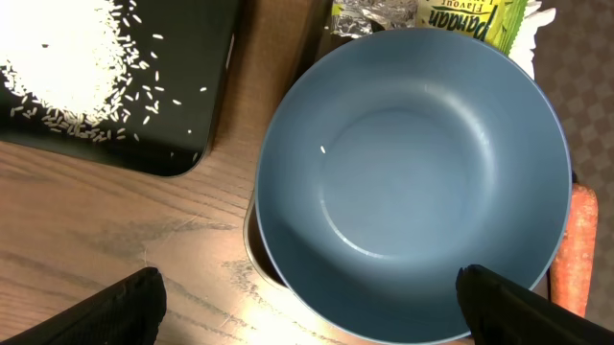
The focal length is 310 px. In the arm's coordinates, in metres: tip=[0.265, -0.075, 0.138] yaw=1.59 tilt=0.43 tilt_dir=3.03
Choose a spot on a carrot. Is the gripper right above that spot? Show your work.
Carrot: pixel (572, 264)
Going straight down, the gripper lands at: (297, 213)
Offset right in the image ≈ 0.205 m
Offset up in the image ≈ -0.036 m
Image right, in the arm's axes = (cos(yaw), sin(yaw)) = (cos(1.59), sin(1.59)) = (-0.019, 1.000)
Image up, in the arm's axes = (-sin(yaw), cos(yaw)) = (-1.000, -0.019)
Move = offset right * image right + offset up * image up = 0.205 * (-0.019, 1.000) + (-0.036) * (-1.000, -0.019) = (0.032, 0.206) m
Goal = tip + move = (0.265, -0.075) + (0.032, 0.206) = (0.297, 0.131) m
Distance to move = sqrt(0.032^2 + 0.206^2) = 0.208 m
Lined up (within 0.02 m)? 0.208 >= 0.02, so no
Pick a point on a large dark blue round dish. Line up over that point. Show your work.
Large dark blue round dish: pixel (414, 177)
Going straight down, the gripper lands at: (297, 213)
Offset right in the image ≈ 0.091 m
Offset up in the image ≈ 0.026 m
Image right, in the arm's axes = (cos(yaw), sin(yaw)) = (cos(1.59), sin(1.59)) = (-0.019, 1.000)
Image up, in the arm's axes = (-sin(yaw), cos(yaw)) = (-1.000, -0.019)
Move = offset right * image right + offset up * image up = 0.091 * (-0.019, 1.000) + 0.026 * (-1.000, -0.019) = (-0.028, 0.091) m
Goal = tip + move = (0.265, -0.075) + (-0.028, 0.091) = (0.237, 0.016) m
Distance to move = sqrt((-0.028)^2 + 0.091^2) = 0.095 m
Lined up before moving (within 0.02 m)? 0.095 >= 0.02, so no
